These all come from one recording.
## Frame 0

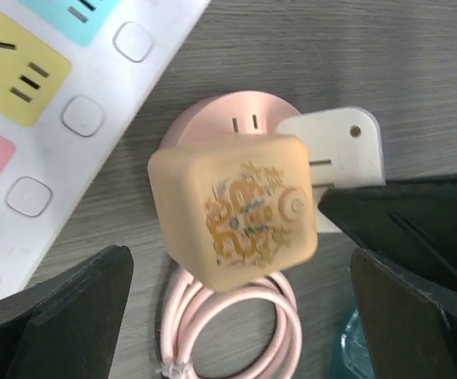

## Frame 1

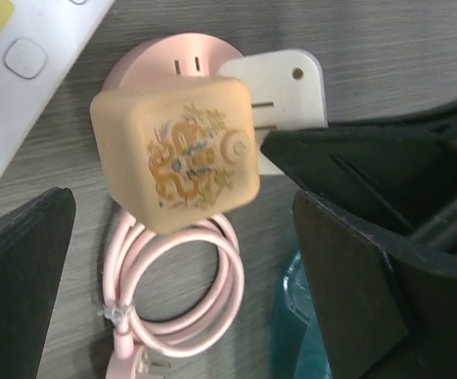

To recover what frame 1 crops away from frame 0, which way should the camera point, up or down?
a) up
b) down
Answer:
a) up
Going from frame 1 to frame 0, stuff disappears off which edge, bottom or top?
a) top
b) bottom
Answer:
b) bottom
